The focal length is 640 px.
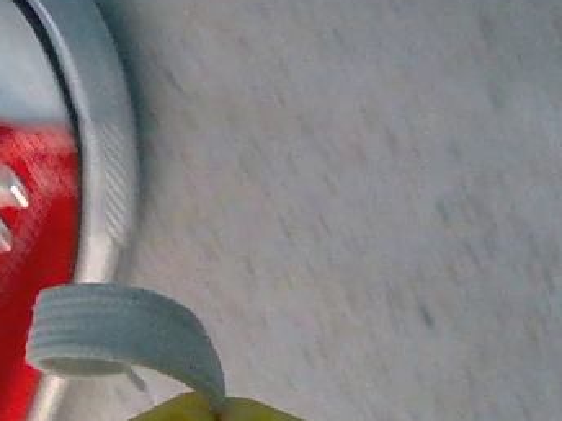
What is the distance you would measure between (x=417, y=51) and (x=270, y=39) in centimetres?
4.6

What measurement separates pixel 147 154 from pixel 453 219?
4.04 inches

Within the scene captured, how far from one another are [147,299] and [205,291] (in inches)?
4.95

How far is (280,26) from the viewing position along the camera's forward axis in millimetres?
205

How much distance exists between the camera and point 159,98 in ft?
0.72

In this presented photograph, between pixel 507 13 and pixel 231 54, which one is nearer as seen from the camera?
pixel 507 13

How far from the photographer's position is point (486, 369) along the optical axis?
0.20m

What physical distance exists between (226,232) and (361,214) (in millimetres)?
45

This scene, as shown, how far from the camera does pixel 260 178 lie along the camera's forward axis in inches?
8.27

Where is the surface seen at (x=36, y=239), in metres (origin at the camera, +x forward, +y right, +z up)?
(0.195, -0.077, -0.009)

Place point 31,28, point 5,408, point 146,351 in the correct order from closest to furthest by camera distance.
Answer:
1. point 146,351
2. point 31,28
3. point 5,408

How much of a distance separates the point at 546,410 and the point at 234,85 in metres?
0.14

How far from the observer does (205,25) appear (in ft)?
0.70

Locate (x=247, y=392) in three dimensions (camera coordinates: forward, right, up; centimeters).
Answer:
(21.5, -1.2, -6.1)

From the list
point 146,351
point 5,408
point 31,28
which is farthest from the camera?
point 5,408

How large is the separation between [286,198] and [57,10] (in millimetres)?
91

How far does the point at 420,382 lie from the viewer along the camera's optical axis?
200 millimetres

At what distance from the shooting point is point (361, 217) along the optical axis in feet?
0.66

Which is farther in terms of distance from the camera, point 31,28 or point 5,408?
point 5,408

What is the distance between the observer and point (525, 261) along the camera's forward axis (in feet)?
0.62

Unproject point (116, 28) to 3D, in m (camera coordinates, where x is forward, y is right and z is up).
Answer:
(0.221, -0.058, 0.065)

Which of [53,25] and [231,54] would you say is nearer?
[53,25]

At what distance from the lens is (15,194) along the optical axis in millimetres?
191
